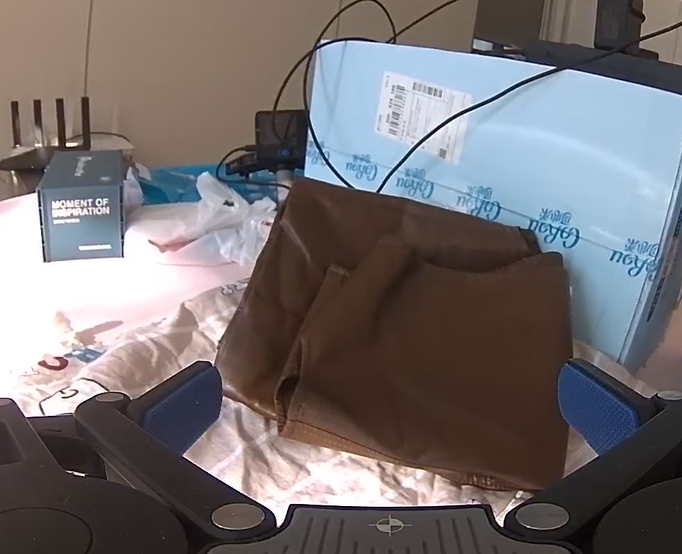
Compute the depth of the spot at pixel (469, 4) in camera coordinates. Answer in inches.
The depth is 114 in.
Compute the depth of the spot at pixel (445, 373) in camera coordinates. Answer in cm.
Approximately 34 cm.
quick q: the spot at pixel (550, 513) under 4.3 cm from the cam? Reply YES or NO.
NO
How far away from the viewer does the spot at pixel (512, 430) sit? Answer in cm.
Roughly 31 cm from the viewpoint.
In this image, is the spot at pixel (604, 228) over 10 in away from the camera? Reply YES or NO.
YES
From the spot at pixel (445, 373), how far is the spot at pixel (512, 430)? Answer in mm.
Somewhere around 60 mm.
